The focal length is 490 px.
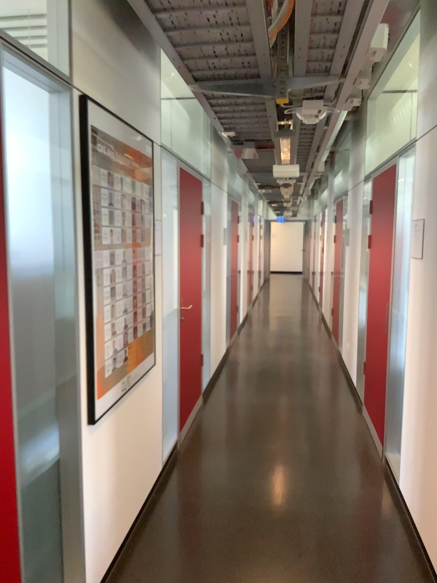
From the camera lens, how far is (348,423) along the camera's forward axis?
415 centimetres

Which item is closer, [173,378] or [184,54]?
[184,54]

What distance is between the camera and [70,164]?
186 centimetres

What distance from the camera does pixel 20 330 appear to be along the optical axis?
1646 millimetres

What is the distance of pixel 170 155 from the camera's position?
10.5 ft

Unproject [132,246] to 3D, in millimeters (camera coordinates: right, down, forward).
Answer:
(-424, -194, 2424)

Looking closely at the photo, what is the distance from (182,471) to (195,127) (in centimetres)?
261

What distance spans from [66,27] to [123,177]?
2.23 ft

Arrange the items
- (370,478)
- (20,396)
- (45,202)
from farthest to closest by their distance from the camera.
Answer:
1. (370,478)
2. (45,202)
3. (20,396)

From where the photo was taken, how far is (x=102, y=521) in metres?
2.21

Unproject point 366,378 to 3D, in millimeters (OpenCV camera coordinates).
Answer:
(1320, 824, 4336)

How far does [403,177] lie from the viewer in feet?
10.7

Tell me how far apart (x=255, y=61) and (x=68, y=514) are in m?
2.00

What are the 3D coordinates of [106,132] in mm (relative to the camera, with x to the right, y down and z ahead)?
(-477, -659, 2107)

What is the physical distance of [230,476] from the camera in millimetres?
3258

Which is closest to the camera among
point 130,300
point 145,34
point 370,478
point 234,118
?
point 130,300

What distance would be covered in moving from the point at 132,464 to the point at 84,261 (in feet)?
3.89

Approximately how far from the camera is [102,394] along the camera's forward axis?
2.13m

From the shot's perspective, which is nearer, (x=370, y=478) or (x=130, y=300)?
(x=130, y=300)

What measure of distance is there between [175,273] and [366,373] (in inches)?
78.4

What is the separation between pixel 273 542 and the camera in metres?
2.57

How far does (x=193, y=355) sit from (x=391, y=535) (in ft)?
7.20

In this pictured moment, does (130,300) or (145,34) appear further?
(145,34)
